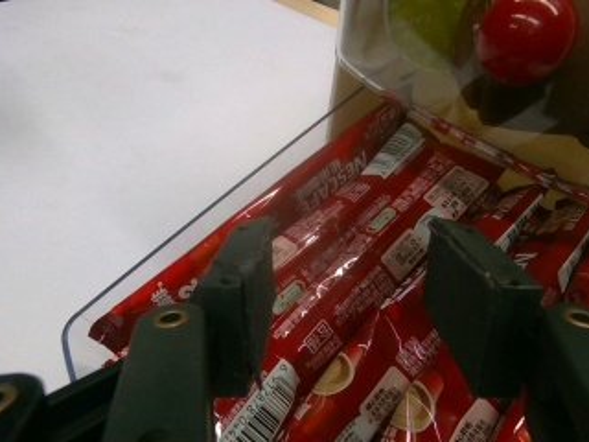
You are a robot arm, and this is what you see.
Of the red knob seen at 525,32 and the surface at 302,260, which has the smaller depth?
the red knob seen at 525,32
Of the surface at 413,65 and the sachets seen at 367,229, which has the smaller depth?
the surface at 413,65
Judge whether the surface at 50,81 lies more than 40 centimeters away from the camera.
No
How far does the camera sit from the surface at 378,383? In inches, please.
4.3 inches.
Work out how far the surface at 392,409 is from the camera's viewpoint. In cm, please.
Somewhere near 10.7 centimeters.
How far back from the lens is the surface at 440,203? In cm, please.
14.1 centimeters.
